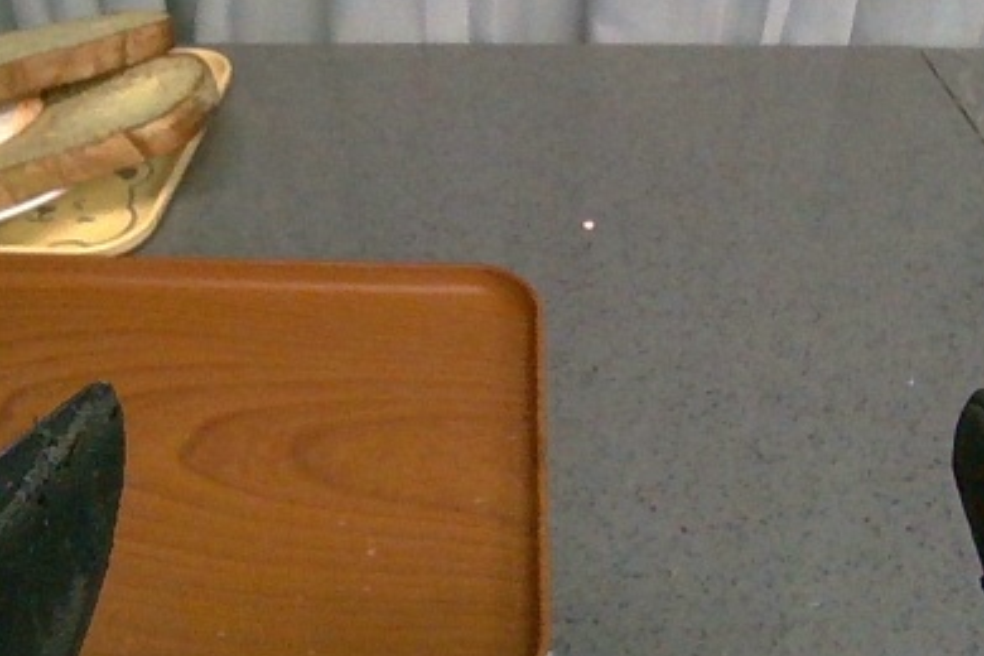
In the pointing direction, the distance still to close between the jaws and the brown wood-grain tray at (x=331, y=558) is 6.8 in.
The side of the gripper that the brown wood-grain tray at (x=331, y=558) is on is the left.
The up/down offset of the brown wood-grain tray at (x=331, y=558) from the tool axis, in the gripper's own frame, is 9.0 in down.
